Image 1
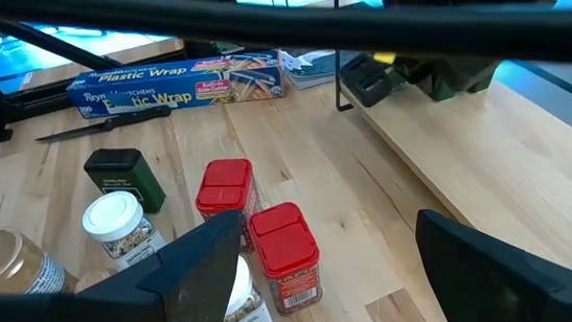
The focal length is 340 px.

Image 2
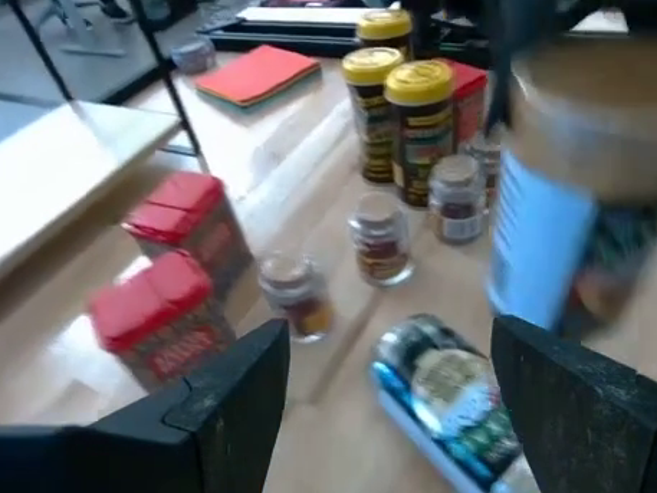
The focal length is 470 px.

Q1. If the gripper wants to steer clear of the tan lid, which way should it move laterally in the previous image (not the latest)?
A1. right

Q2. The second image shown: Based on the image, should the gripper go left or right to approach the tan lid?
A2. right

